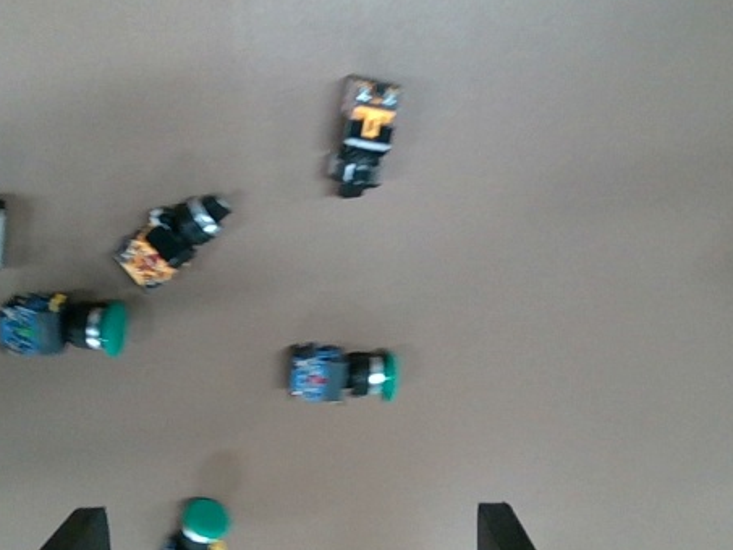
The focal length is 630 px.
Operator: What is the distance between the camera and the spot at pixel x=376, y=511 in inches?
Robot: 21.2 inches, roughly.
Operator: What's the distance from my viewpoint to the spot at pixel x=207, y=473 in inches?
Robot: About 19.6 inches.
Operator: The spot at pixel x=596, y=236 and the spot at pixel x=495, y=169: distance in inches?
Robot: I get 3.9 inches.
